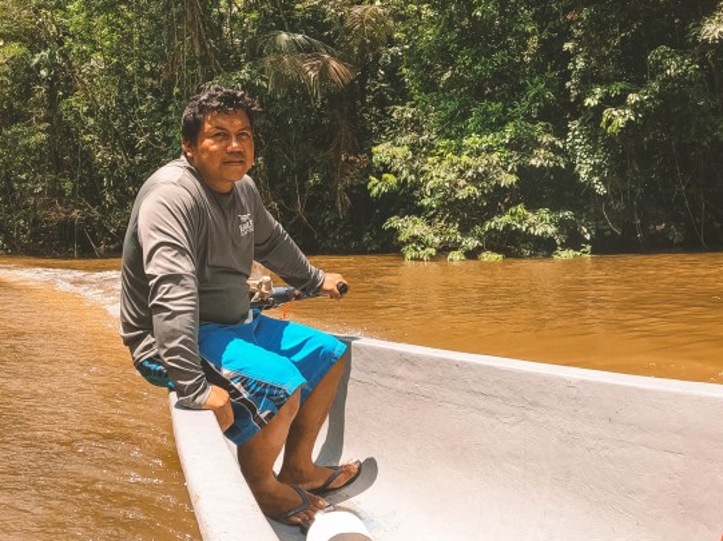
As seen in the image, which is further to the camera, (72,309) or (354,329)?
(72,309)

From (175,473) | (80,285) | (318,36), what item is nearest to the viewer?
(175,473)

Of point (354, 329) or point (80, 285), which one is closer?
point (354, 329)

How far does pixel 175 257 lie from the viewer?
2393 millimetres

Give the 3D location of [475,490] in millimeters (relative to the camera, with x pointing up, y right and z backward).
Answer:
(-736, 369, -2786)

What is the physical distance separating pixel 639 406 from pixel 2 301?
27.7 feet

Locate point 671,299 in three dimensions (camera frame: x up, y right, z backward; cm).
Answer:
(-25, 285, -784)

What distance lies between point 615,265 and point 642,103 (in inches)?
102

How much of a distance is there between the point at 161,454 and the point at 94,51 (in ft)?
52.2

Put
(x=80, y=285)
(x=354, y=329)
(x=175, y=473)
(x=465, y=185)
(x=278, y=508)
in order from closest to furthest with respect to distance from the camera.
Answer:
(x=278, y=508) → (x=175, y=473) → (x=354, y=329) → (x=80, y=285) → (x=465, y=185)

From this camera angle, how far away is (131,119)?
686 inches

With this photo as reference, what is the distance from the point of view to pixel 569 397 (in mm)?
2483

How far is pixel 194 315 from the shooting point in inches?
92.7

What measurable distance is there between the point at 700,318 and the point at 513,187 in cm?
739

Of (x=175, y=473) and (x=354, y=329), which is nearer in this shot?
(x=175, y=473)

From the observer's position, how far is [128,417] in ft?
13.3

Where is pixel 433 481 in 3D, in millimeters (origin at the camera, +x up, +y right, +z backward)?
(-749, 245, -2933)

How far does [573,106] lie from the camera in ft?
46.2

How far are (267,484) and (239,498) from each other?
1002 millimetres

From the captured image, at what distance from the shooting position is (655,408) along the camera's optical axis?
2.29 metres

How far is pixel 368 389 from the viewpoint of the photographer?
3195 mm

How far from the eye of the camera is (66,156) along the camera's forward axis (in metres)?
17.8

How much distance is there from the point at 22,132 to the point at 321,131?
7.06m
